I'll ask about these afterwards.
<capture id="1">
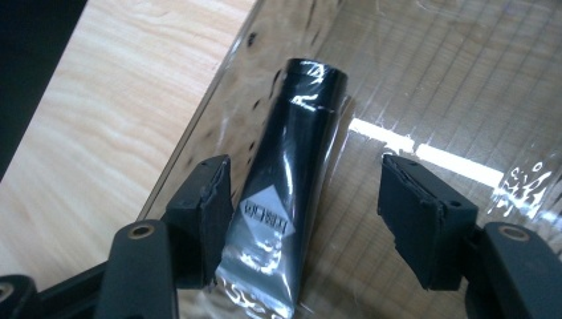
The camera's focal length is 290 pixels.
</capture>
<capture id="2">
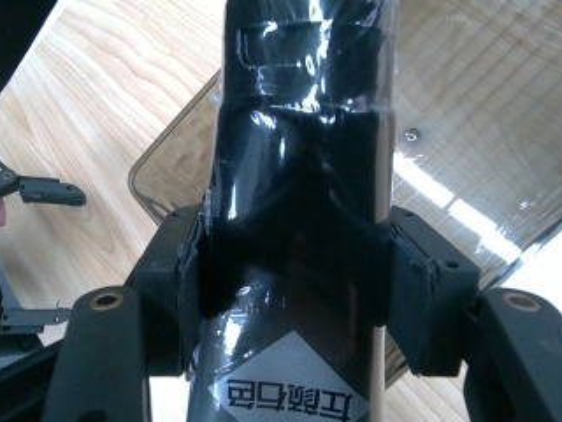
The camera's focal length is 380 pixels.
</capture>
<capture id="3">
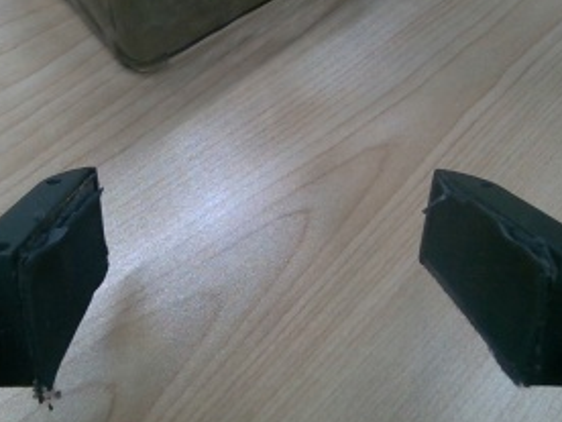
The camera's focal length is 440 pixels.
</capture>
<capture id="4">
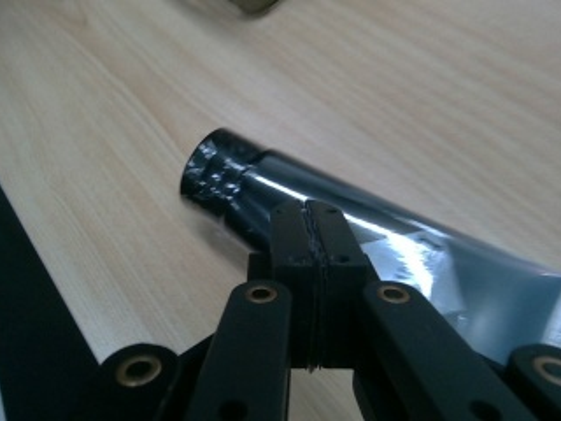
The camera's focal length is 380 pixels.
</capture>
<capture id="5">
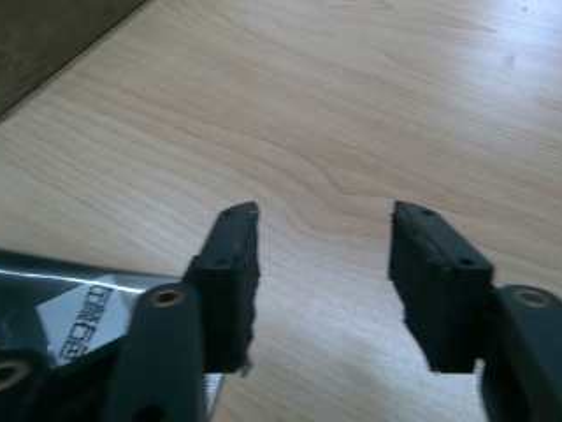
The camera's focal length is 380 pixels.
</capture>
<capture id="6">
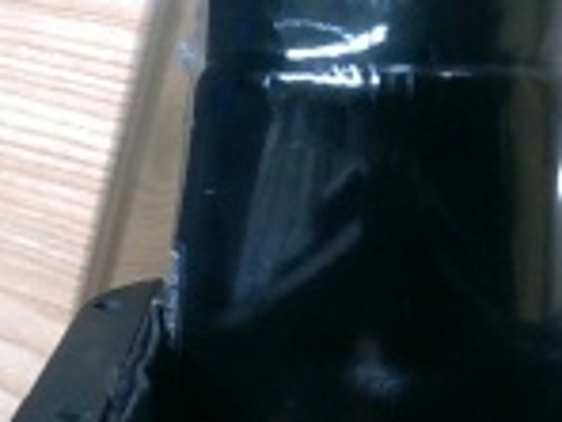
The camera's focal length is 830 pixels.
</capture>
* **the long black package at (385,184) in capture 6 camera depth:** 7.6cm
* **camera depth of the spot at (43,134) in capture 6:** 21.4cm
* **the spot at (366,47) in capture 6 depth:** 7.7cm
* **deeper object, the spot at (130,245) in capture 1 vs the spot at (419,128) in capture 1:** the spot at (419,128) in capture 1
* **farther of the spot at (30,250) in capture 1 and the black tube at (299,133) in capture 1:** the spot at (30,250) in capture 1
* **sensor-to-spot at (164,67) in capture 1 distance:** 24.0cm
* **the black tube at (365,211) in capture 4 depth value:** 11.7cm
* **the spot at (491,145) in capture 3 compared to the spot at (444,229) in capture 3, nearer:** the spot at (444,229) in capture 3
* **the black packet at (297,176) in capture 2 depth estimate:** 7.6cm
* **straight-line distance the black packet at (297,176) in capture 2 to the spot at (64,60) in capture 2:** 35.2cm
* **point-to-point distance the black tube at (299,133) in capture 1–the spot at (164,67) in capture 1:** 15.1cm
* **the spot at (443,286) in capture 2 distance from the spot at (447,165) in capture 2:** 17.0cm
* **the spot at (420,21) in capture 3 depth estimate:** 18.6cm
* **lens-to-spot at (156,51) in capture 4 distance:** 22.8cm
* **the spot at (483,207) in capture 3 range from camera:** 9.0cm
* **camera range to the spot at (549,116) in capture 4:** 16.8cm
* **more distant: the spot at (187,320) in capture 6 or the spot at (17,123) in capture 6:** the spot at (17,123) in capture 6
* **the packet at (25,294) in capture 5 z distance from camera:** 15.5cm
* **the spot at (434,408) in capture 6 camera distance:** 7.5cm
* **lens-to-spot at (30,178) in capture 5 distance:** 22.2cm
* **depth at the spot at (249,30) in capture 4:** 22.0cm
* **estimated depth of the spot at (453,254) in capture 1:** 7.1cm
